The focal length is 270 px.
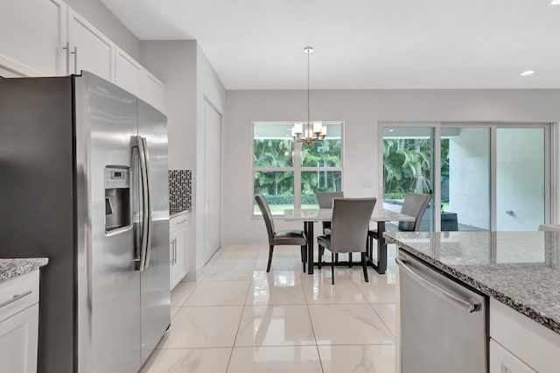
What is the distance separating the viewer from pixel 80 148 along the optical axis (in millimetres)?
1208

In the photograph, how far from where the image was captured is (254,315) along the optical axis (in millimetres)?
2412

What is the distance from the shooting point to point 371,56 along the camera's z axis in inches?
146

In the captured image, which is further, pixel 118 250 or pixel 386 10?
pixel 386 10

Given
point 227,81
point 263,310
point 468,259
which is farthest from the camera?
point 227,81

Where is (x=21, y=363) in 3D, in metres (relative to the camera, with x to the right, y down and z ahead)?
(-0.97, 0.67, 1.03)

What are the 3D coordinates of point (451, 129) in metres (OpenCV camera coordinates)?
(3.24, -1.08, 5.14)

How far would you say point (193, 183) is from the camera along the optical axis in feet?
10.7

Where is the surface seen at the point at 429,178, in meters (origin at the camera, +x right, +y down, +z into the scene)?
(2.80, -0.16, 5.12)

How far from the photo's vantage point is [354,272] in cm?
352

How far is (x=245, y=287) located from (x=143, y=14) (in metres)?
3.04

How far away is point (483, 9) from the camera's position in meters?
2.67

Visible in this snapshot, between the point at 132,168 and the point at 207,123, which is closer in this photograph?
the point at 132,168

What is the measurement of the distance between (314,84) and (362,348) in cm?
407

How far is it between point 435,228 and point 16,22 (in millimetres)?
5921

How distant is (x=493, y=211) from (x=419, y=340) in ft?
17.0

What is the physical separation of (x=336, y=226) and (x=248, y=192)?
93.5 inches

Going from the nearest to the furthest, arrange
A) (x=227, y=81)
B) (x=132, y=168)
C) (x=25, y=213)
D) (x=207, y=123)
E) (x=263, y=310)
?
1. (x=25, y=213)
2. (x=132, y=168)
3. (x=263, y=310)
4. (x=207, y=123)
5. (x=227, y=81)

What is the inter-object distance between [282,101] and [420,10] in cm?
274

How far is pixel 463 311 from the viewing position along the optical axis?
34.4 inches

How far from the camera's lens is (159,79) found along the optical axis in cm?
324

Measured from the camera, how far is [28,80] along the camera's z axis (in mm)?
1223
